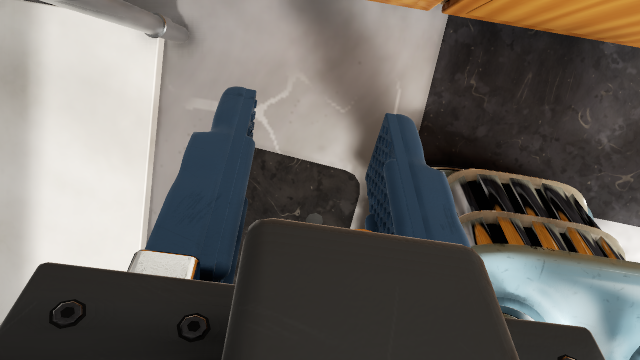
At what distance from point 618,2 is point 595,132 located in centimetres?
53.0

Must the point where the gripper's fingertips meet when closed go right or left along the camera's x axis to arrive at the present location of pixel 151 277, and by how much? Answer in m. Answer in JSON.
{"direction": "left", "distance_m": 0.025}

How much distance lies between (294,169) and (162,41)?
1.385 feet

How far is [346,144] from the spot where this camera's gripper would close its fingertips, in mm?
973

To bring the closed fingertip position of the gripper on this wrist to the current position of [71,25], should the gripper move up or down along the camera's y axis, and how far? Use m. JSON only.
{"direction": "up", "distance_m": 0.287}

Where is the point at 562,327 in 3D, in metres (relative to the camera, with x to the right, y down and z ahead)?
(0.043, 0.026, 0.080)

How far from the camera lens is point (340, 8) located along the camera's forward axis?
1060mm

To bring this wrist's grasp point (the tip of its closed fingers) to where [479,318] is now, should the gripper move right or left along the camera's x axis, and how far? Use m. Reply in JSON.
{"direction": "right", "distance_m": 0.020}

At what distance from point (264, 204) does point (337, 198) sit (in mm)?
187

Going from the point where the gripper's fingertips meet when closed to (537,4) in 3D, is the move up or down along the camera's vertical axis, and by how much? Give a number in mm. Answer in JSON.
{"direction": "up", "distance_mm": 275}

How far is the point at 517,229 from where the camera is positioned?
816mm

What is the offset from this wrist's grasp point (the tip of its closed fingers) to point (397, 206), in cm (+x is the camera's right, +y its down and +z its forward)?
(2.2, 2.2, -4.2)

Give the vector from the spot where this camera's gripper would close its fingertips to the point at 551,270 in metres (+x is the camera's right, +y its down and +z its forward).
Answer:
(0.331, 0.145, 0.482)

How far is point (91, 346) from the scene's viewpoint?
6.1 cm

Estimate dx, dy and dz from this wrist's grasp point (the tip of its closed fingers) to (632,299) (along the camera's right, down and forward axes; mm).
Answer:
(450, 187, 487)

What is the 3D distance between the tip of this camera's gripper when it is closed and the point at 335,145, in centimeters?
97.2

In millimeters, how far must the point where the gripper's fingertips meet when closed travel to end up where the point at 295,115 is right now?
967

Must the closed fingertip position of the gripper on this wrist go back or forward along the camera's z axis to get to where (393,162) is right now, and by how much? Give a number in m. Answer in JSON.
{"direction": "back", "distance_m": 0.028}

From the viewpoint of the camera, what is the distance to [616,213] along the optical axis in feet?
3.778

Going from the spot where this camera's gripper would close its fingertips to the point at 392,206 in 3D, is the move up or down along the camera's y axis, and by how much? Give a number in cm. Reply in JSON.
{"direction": "down", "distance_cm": 2.3}
